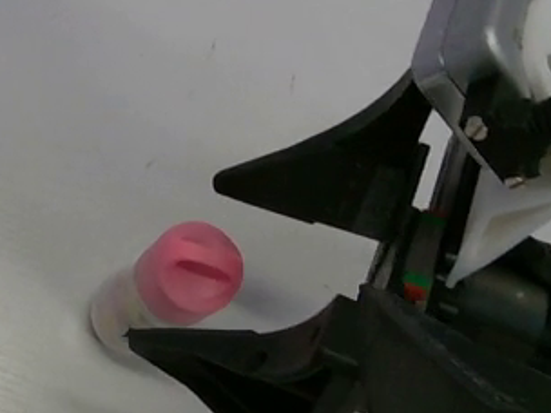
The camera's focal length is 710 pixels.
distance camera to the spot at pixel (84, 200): 0.417 m
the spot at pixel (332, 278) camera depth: 0.478 m
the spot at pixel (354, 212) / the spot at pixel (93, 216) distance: 0.174 m
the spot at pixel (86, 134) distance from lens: 0.431 m
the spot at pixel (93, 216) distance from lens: 0.416 m
